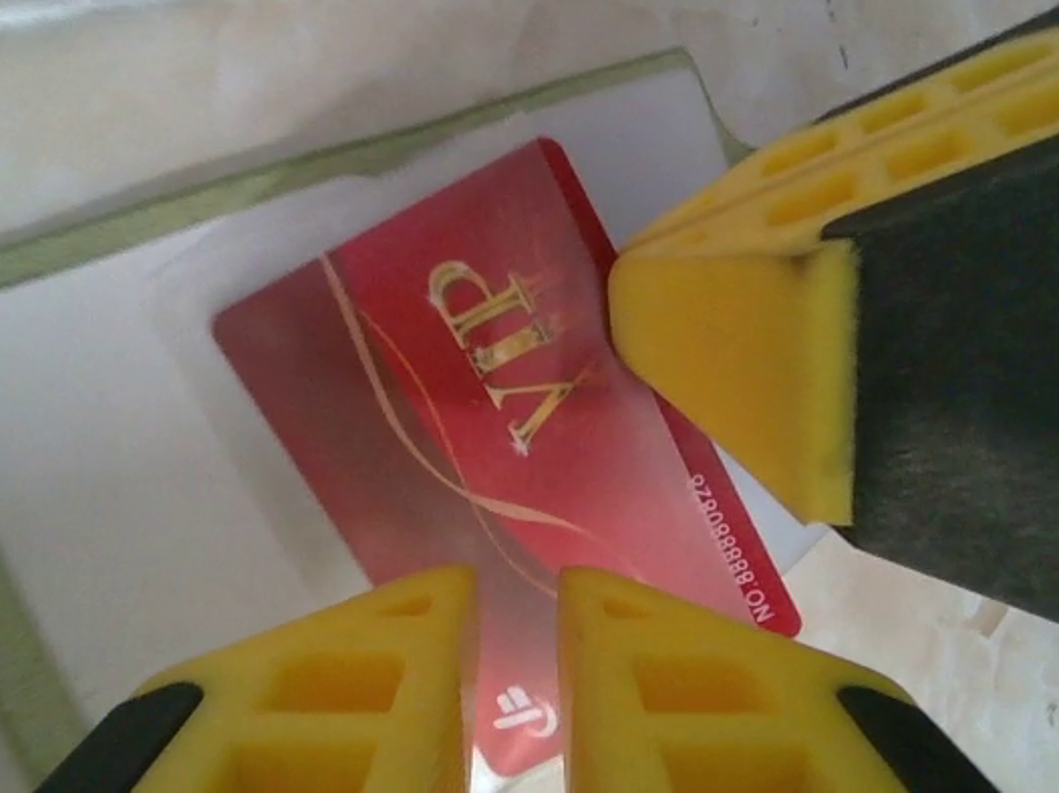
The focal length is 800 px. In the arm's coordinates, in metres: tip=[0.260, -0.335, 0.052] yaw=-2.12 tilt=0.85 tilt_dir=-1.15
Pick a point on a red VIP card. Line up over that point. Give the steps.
Red VIP card: at (433, 371)
Where the gripper would land: (390, 575)
Offset right in the image ≈ -0.005 m (as if seen from straight overhead; perspective puts the point's pixel right of the landing spot)
Offset up in the image ≈ 0.029 m
Image right, in the arm's axes = (cos(yaw), sin(yaw)) = (cos(-2.12), sin(-2.12)) = (-0.522, -0.853)
Image up, in the arm's axes = (-sin(yaw), cos(yaw)) = (0.853, -0.522)
Move = offset right × image right + offset up × image up = -0.005 × (-0.522, -0.853) + 0.029 × (0.853, -0.522) = (0.027, -0.011) m
Goal = tip + move = (0.260, -0.335) + (0.027, -0.011) = (0.287, -0.346) m
Distance to move = √(0.027² + (-0.011)²) = 0.029 m
Lined up to begin with (within 0.02 m)? 0.029 ≥ 0.02, so no
